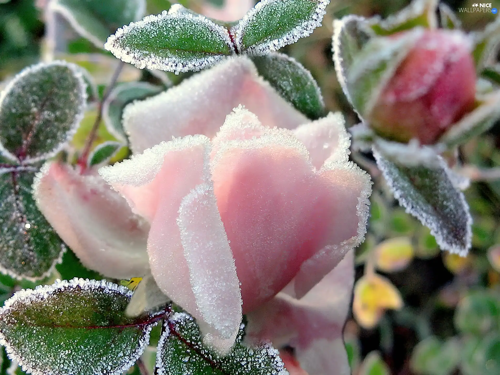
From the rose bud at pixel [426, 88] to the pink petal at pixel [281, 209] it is 4.1 centimeters.
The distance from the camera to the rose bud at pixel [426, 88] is 14.5 centimeters.
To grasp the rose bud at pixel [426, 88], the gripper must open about 2.3 centimeters.
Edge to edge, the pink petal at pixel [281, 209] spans 3.6 centimeters.
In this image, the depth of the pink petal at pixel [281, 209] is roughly 15.5 centimeters.
